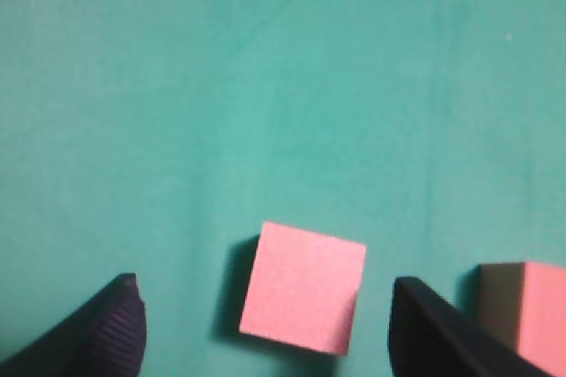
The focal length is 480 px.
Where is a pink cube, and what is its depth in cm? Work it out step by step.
Pixel: (300, 301)
Edges: (292, 343), (318, 234)
Apparent span = √((318 − 292)² + (343 − 234)²) = 112 px
Real span ≈ 3.0 cm
Depth = focal length × real span ÷ apparent span = 480 × 3.0 ÷ 112 = 12.9 cm
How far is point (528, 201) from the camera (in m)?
0.172
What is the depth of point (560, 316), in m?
0.136
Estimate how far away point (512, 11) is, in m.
0.184
